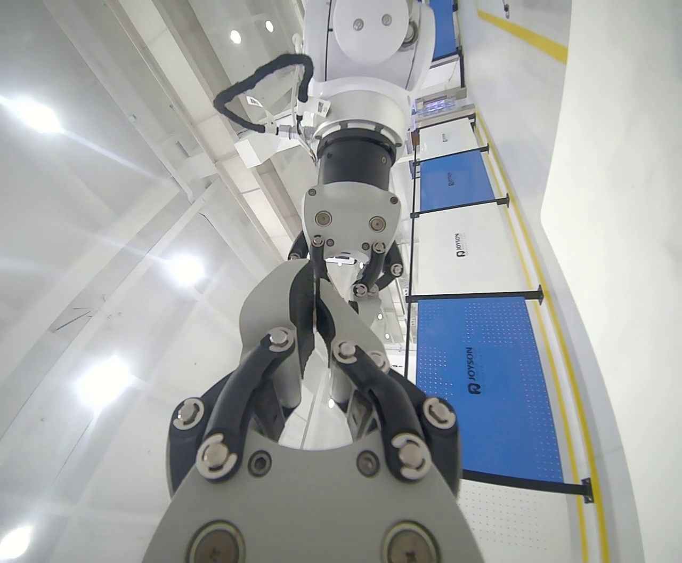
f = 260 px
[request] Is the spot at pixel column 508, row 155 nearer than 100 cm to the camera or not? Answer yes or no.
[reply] No.
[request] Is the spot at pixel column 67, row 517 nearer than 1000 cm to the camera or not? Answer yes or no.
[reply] Yes.
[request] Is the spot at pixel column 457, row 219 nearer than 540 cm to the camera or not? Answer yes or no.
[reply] Yes.
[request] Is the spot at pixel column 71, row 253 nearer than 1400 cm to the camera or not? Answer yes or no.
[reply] Yes.
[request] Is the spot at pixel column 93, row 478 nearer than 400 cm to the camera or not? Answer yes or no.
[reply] No.
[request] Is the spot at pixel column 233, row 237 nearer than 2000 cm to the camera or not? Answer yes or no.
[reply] Yes.
